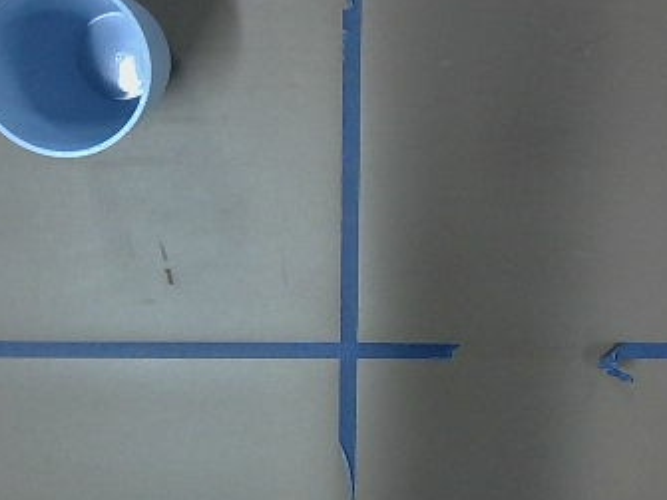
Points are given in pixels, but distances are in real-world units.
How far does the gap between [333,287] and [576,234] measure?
0.457 ft

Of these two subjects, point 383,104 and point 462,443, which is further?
point 462,443

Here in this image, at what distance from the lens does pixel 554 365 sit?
53.1 cm

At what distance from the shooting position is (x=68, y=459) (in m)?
0.55

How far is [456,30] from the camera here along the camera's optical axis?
0.49 meters

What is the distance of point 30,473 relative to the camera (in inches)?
21.78

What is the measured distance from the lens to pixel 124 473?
0.55 m

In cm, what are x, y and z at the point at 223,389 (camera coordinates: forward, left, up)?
(53.8, 6.4, -8.1)

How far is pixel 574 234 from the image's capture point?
512mm

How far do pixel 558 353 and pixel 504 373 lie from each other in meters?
0.03

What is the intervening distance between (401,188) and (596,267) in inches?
4.71

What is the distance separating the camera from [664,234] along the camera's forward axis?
0.51 m

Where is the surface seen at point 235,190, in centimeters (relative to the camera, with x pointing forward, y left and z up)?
(50.9, 5.4, 3.3)

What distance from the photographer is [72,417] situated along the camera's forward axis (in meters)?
0.54

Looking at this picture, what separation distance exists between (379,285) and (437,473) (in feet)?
0.40

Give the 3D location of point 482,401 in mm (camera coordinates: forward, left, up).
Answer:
(537, -87, -89)

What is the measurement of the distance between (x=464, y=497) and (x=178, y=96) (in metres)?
0.29

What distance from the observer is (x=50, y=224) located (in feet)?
1.69

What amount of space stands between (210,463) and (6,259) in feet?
0.55

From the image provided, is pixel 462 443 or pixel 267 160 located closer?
pixel 267 160
